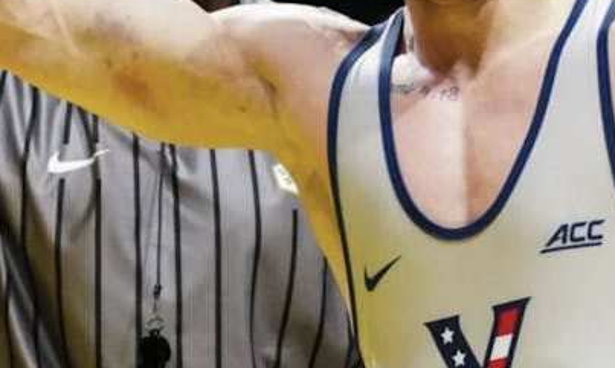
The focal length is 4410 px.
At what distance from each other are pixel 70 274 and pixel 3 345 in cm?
15

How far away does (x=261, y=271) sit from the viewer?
268 inches

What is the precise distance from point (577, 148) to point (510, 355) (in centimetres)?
27

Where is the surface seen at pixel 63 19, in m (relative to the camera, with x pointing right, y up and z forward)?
(-0.32, 0.22, 5.77)

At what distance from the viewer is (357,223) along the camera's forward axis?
569 centimetres

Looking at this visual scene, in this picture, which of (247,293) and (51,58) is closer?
(51,58)

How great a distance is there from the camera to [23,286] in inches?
266

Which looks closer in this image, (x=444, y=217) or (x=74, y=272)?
(x=444, y=217)

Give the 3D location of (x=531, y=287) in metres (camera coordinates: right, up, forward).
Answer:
(0.28, -0.13, 5.44)

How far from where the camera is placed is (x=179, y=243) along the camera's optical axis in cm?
681

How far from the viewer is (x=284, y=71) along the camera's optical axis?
19.3 ft

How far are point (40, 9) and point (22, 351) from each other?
1046 mm

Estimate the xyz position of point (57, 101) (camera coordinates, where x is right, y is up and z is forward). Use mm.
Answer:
(-394, 130, 6972)

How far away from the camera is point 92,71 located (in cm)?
576

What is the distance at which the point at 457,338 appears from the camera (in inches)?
216

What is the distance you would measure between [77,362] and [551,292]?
143cm

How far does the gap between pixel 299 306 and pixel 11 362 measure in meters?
0.47

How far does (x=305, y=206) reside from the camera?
19.8 ft

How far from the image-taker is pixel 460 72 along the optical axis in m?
5.80

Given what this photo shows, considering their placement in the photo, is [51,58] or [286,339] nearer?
[51,58]

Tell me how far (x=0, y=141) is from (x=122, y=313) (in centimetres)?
37
